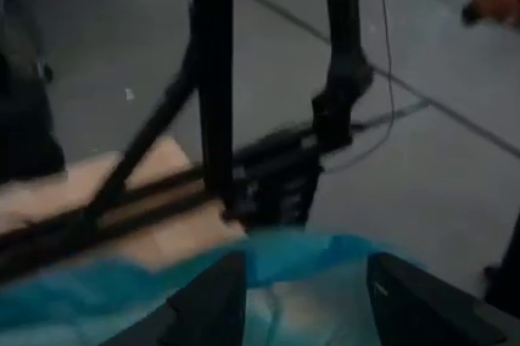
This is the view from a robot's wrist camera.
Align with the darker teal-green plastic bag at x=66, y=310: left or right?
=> Left
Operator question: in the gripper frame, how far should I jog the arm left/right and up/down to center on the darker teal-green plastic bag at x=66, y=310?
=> 10.7 centimetres to the left / 5.5 centimetres down
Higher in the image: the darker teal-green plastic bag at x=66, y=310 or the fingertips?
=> The fingertips
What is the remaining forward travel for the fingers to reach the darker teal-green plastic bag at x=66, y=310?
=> Around 5.6 centimetres
